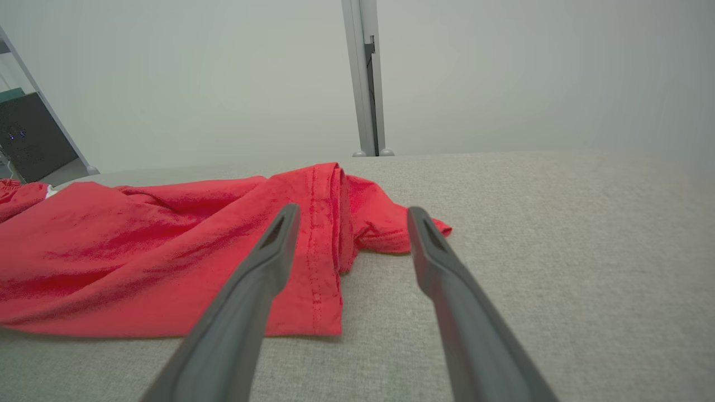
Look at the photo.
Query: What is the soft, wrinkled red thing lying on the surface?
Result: It's a piece of red fabric.
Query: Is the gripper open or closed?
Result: It's open.
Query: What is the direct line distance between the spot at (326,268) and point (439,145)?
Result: 57.4 cm.
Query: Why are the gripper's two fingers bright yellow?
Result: The gripper's fingers aren't yellow; they're grey.
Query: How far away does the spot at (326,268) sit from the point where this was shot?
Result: 17.3 cm.
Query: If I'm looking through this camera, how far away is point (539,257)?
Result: 20.8 cm.
